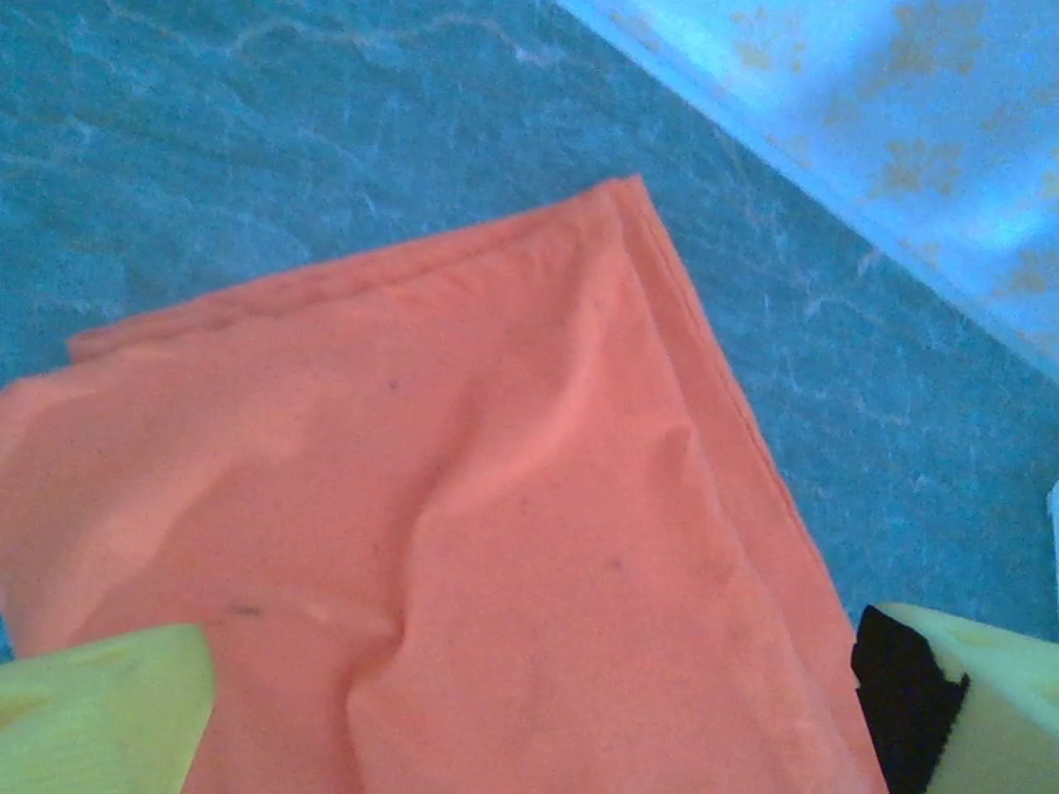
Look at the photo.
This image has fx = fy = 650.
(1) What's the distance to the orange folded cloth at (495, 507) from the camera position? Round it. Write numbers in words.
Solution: Thirty-one centimetres
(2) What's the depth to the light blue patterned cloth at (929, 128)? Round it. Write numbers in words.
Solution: Forty-three centimetres
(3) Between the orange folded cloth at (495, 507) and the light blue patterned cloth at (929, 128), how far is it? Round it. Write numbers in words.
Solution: Thirty-eight centimetres
